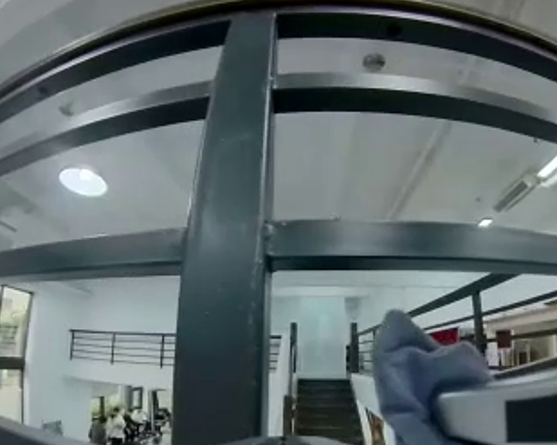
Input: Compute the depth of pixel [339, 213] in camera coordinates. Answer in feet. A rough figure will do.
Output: 21 ft
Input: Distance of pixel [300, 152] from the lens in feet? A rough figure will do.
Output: 15 ft
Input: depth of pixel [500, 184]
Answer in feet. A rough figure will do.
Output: 14 ft
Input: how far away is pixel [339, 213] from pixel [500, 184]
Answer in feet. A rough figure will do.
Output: 11 ft
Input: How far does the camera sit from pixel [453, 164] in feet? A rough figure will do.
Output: 14 ft
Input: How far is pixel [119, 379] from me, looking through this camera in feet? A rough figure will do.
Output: 19 ft
